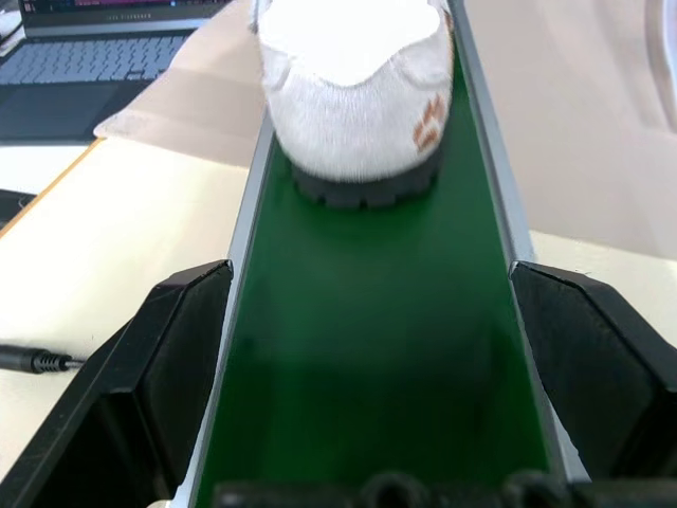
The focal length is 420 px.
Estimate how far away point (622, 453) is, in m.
0.065
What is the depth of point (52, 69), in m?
0.486
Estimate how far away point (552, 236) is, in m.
0.202
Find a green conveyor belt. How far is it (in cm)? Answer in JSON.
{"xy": [370, 359], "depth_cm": 11.0}
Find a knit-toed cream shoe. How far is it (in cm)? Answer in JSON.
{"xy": [354, 91], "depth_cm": 10.9}
